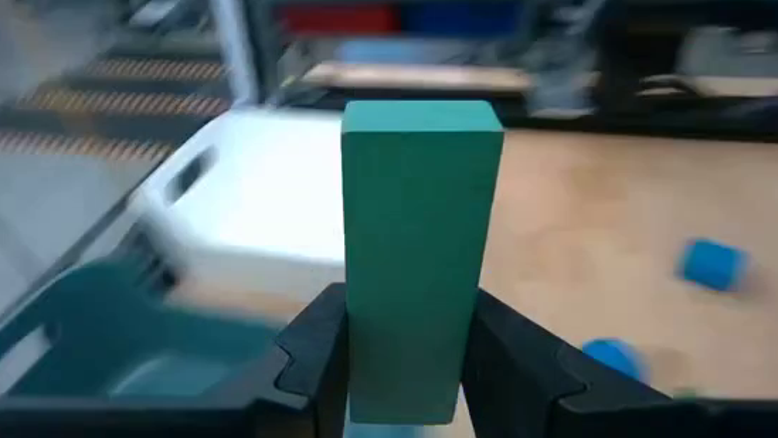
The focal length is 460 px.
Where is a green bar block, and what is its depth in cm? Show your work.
Position in the image: (420, 243)
Opposite edges: (346, 262), (481, 262)
Span in the image = 481 - 346 = 135 px
Actual span: about 2.4 cm
Depth = focal length * actual span / span in the image = 460 * 2.4 / 135 = 8.2 cm
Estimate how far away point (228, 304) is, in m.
0.33
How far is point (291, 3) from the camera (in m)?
2.19
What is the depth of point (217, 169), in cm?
38.4
